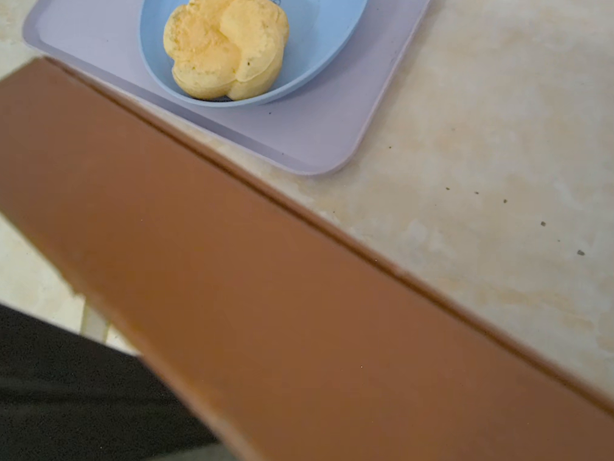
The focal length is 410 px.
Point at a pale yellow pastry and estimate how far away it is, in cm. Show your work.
Location: (226, 33)
Endpoints: (163, 39), (286, 42)
Apparent size = √((286 − 163)² + (42 − 39)²) = 123 px
Physical size ≈ 9.4 cm
Distance from the camera = focal length × physical size ÷ apparent size = 410 × 9.4 ÷ 123 = 31.3 cm
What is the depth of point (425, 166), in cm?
26.5
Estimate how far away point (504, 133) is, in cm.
25.8
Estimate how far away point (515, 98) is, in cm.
26.2
